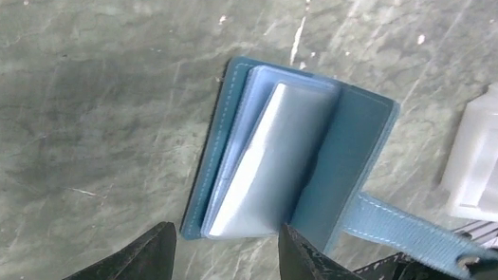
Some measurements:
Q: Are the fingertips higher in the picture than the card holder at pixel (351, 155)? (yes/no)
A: no
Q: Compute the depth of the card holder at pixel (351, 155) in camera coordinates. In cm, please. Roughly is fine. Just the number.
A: 19
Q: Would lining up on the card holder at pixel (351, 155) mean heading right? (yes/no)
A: yes
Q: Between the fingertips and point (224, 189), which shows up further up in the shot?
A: point (224, 189)
